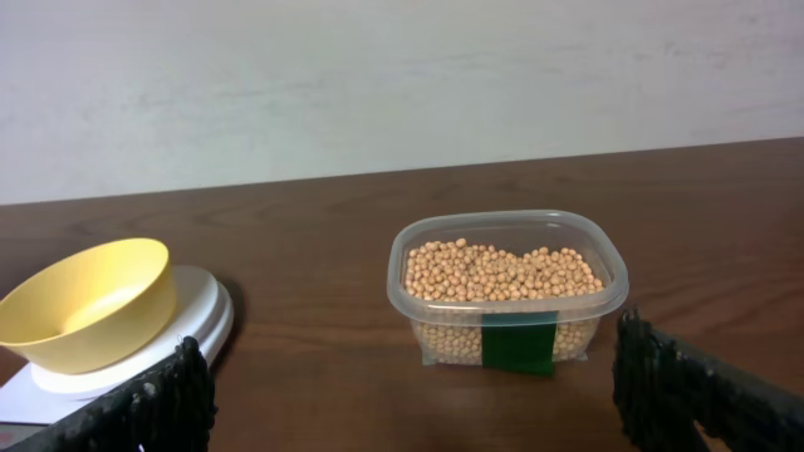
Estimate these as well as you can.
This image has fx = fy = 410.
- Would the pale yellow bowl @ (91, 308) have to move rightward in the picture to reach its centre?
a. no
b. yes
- b. yes
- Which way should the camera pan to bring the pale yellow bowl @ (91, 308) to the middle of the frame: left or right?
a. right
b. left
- b. left
